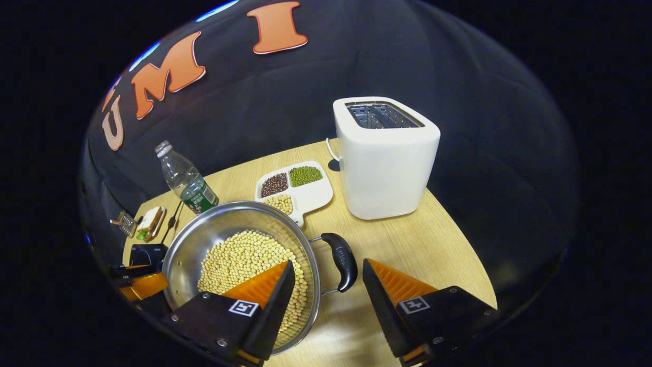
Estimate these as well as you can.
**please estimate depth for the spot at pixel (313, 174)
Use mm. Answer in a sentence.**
Its depth is about 399 mm.

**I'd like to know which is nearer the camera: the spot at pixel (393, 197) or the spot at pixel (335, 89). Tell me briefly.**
Should be the spot at pixel (393, 197).

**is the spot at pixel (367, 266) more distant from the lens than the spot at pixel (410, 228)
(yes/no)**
no

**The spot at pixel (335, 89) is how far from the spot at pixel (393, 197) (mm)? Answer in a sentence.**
I get 472 mm.

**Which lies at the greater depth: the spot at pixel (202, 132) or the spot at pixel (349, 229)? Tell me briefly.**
the spot at pixel (202, 132)

